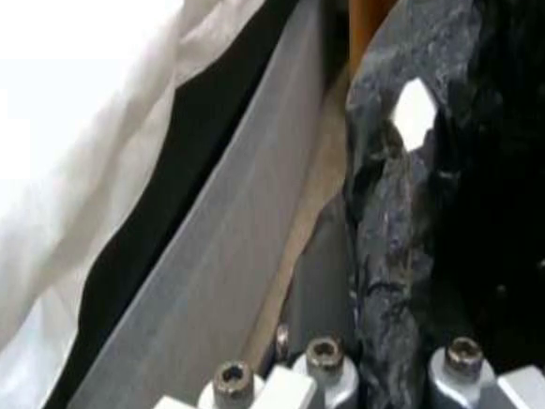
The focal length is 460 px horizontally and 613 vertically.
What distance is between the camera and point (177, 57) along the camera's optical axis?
16.00 inches

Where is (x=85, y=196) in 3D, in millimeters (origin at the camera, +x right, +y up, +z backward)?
(-109, 3, -285)

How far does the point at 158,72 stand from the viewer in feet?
1.161

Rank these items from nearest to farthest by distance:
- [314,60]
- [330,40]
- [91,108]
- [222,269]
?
[91,108] < [222,269] < [314,60] < [330,40]

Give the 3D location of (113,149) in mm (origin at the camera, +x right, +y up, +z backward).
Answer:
(-101, 26, -308)

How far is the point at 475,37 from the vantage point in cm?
12.2

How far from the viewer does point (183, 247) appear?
0.525m

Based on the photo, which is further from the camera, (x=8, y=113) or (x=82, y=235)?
(x=82, y=235)

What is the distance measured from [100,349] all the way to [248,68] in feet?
1.227

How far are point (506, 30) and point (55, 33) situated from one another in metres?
0.226

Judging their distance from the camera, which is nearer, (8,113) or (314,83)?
(8,113)

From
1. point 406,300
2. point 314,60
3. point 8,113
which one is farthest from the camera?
point 314,60

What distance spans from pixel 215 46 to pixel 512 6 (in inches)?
14.22

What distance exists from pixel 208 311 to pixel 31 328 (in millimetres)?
294

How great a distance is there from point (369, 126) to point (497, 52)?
47 millimetres

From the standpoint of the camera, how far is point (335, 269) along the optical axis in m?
0.114

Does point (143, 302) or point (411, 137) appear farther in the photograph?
point (143, 302)

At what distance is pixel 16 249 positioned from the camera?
0.781ft

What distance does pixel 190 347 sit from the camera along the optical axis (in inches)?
20.18

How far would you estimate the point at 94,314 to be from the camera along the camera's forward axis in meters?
0.421

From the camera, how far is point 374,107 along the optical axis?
0.121 m

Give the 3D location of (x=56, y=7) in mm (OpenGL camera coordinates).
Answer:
(-114, 79, -263)

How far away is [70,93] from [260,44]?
480 millimetres
